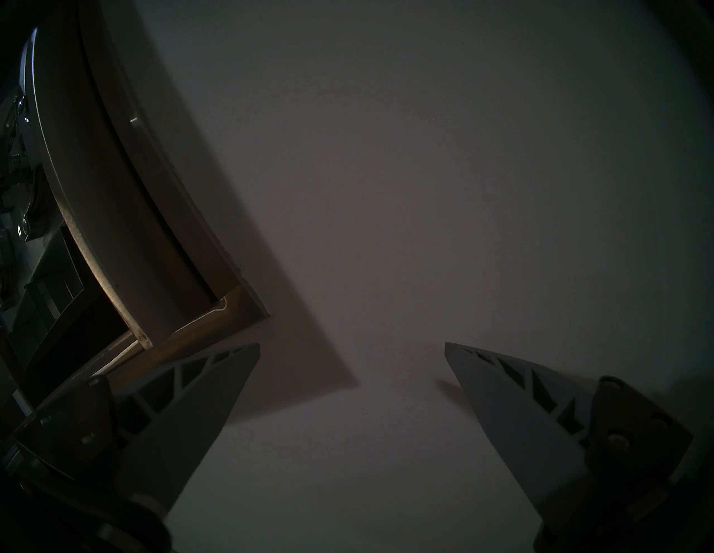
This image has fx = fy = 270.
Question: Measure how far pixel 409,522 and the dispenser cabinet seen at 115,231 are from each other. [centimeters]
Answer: 35.2 cm

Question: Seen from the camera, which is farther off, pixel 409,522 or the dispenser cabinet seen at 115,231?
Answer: pixel 409,522

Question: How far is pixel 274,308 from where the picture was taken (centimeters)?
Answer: 17.1 cm

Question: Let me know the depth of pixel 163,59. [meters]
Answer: 0.127 m

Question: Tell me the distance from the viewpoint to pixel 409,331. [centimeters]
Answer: 16.9 cm

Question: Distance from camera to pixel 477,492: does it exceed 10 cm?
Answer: yep

